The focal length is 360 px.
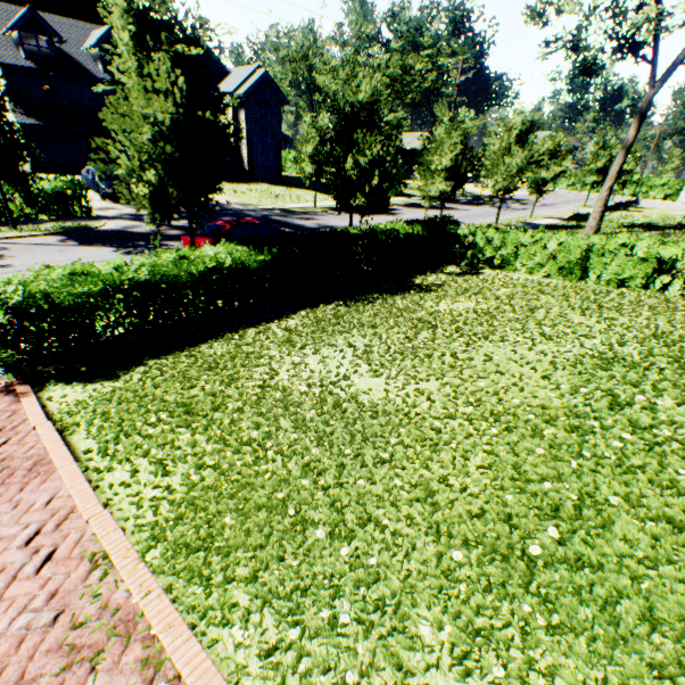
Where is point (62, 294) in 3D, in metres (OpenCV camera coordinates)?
(-5.12, -0.87, 6.65)

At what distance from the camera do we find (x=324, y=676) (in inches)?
99.6

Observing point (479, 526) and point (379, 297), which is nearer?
point (479, 526)

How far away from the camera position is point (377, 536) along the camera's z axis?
353 cm

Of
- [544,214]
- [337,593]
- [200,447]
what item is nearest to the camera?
[337,593]

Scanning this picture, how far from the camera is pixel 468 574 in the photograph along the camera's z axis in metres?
3.09

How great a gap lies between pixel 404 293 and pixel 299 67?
262 ft

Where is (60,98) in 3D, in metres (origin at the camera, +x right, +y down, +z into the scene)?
(-21.77, -18.83, 28.48)

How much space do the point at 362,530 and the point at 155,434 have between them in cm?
323

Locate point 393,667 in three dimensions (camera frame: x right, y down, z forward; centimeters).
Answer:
(35, 225, 248)

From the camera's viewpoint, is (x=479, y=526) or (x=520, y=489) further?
(x=520, y=489)

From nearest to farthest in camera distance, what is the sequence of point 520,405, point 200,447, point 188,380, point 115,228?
point 200,447
point 520,405
point 188,380
point 115,228

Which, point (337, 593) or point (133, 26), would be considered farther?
point (133, 26)

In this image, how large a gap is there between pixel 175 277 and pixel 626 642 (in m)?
8.58

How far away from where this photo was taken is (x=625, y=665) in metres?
2.24

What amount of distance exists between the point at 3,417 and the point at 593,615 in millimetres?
7792

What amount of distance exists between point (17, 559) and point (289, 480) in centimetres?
265

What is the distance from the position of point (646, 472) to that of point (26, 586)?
590 cm

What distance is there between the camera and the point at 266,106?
1456 inches

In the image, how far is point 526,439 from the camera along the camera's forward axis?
4.53 m

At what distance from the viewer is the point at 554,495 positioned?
335cm

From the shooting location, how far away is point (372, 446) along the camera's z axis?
187 inches

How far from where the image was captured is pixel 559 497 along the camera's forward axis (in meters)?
3.55
